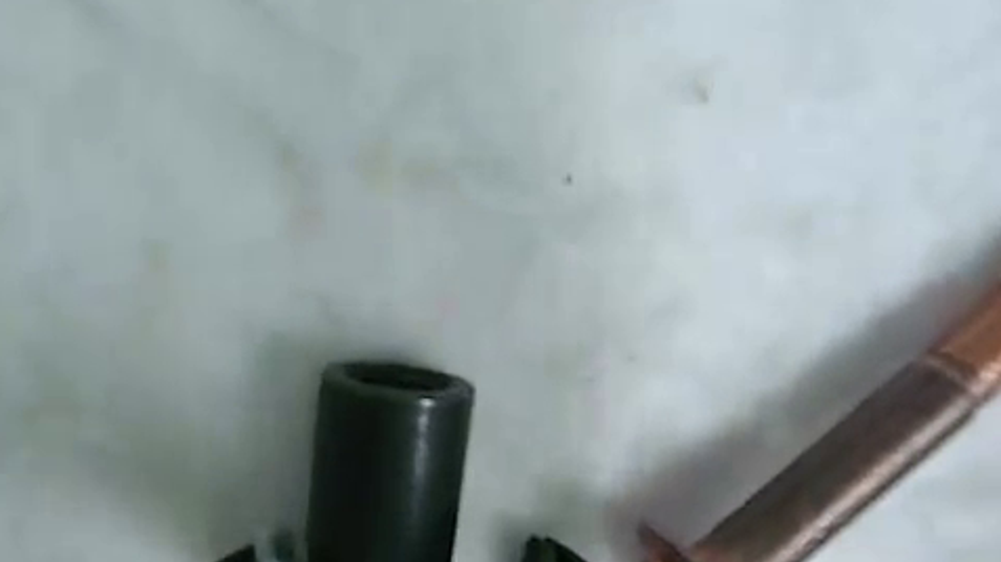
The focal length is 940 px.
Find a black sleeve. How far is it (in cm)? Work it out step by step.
Location: (387, 512)
Endpoints: (309, 509), (456, 528)
Apparent size = sqrt((456 - 309)**2 + (528 - 509)**2) = 148 px
Real size ~ 1.8 cm
Depth = focal length * real size / apparent size = 940 * 1.8 / 148 = 11.4 cm
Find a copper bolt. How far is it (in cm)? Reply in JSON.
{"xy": [846, 472], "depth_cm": 10.9}
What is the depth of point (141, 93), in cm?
10.4
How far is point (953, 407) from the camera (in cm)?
10.7
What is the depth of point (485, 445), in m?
0.116
